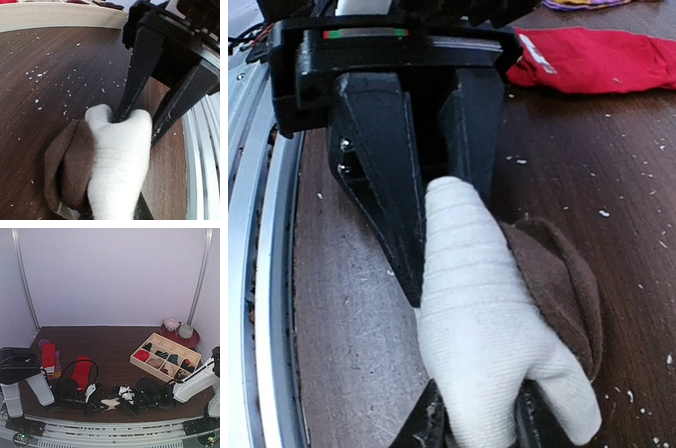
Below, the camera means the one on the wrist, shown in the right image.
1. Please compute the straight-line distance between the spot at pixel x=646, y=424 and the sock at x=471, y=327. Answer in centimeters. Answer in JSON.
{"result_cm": 9.1}
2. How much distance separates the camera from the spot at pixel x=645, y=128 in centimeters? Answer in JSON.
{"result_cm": 16.6}
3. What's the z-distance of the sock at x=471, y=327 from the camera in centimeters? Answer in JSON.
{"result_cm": 7.7}
